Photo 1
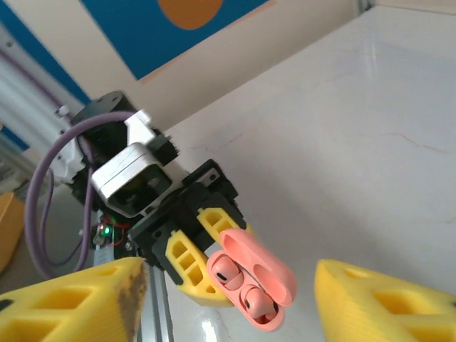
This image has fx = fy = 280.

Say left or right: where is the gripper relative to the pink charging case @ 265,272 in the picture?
left
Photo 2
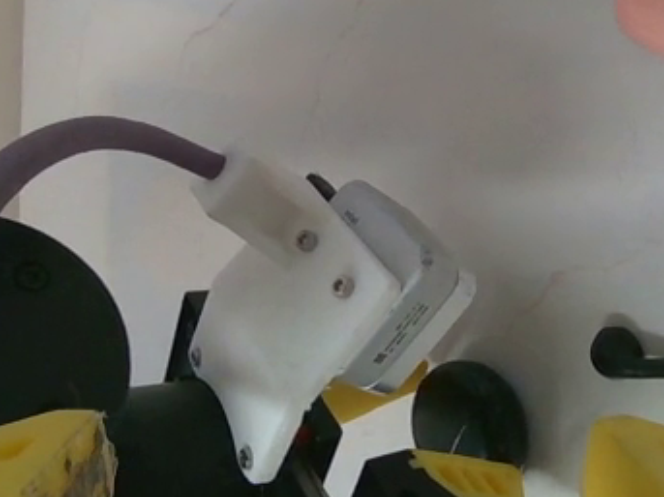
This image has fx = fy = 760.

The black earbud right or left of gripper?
right
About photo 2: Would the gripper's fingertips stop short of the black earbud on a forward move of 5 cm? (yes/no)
yes
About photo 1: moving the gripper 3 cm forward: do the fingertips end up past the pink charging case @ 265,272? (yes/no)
no
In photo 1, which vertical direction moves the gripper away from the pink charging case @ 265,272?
up
